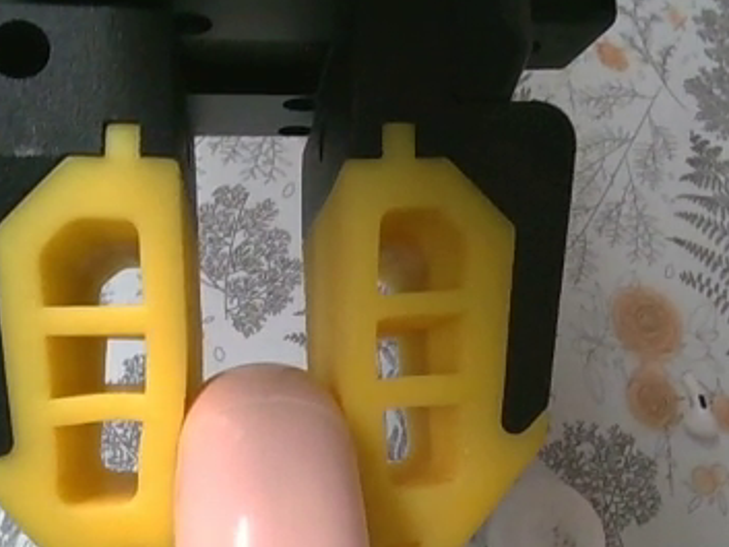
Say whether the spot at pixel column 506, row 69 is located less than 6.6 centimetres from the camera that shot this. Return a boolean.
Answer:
False
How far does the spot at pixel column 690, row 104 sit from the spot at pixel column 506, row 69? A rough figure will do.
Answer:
45 centimetres
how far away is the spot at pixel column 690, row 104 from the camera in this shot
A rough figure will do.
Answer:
49 centimetres
